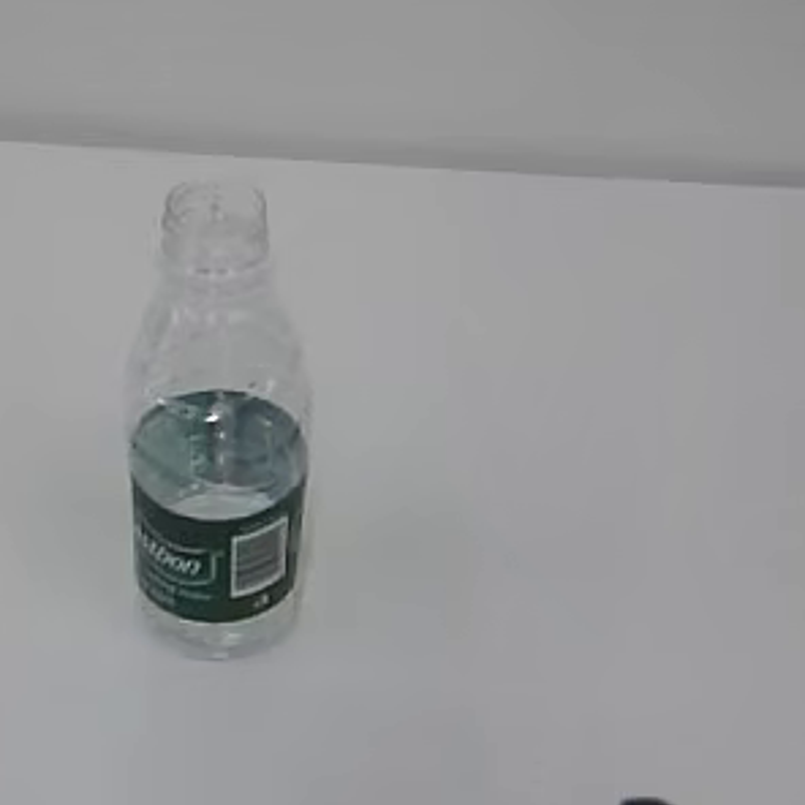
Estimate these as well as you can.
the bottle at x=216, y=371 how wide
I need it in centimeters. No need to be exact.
5 cm or so.
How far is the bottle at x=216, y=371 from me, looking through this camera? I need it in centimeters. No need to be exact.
The depth is 38 cm.
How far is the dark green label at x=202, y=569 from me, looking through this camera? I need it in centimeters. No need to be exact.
Its depth is about 43 cm.
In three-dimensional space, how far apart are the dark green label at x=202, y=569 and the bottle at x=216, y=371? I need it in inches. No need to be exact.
Around 3 in, point to point.
